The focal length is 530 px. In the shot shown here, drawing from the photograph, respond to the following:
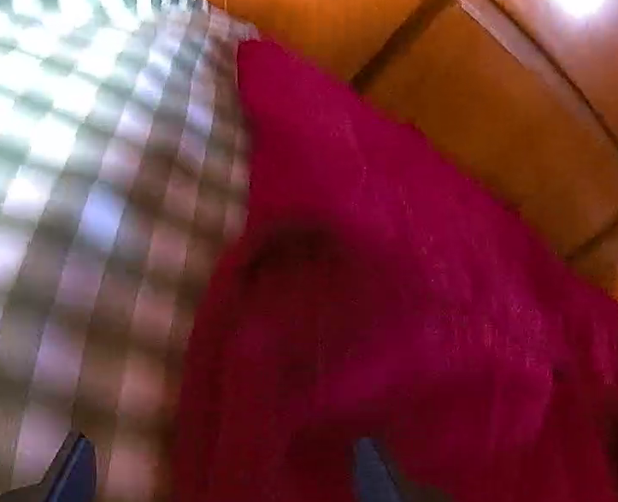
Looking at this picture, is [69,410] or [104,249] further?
[104,249]

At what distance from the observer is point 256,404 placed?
170mm

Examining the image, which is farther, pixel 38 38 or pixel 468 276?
pixel 468 276

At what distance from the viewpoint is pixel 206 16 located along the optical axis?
36.0 centimetres

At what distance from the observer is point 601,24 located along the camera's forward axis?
444mm

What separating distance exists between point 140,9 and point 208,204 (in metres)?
0.17

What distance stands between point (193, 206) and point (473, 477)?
175 mm

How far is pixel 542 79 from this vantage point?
49.3 centimetres

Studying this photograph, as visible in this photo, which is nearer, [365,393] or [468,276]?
[365,393]

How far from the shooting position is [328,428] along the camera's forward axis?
180 mm

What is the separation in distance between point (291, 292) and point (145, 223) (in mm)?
64

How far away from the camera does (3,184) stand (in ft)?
0.55

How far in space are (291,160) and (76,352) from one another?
0.14 metres

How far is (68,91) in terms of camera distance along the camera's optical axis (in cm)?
21.2

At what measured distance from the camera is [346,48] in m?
0.47

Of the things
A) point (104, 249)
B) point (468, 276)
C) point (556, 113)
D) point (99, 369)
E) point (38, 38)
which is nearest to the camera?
point (99, 369)

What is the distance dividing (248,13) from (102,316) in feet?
1.17

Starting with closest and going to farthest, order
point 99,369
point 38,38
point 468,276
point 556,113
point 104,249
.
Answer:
point 99,369 < point 104,249 < point 38,38 < point 468,276 < point 556,113

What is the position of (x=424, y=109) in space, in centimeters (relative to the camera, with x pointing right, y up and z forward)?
(12.0, 14.4, 51.7)

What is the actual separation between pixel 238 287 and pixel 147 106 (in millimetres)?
106

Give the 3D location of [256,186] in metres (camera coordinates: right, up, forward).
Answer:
(-0.024, 0.030, 0.244)

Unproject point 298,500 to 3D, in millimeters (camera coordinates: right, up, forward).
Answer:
(-1, -79, 155)

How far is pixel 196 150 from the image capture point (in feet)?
0.80
